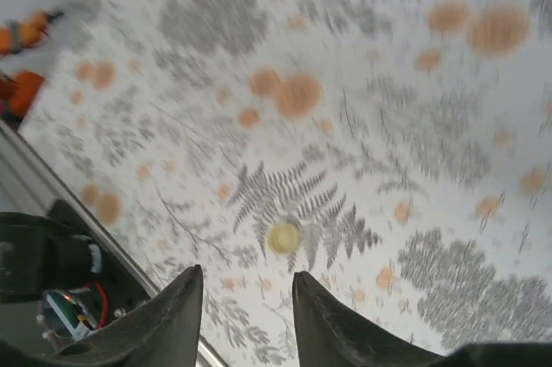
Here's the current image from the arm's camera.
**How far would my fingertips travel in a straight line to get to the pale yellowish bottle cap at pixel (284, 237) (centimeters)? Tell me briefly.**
Approximately 23.8 cm.

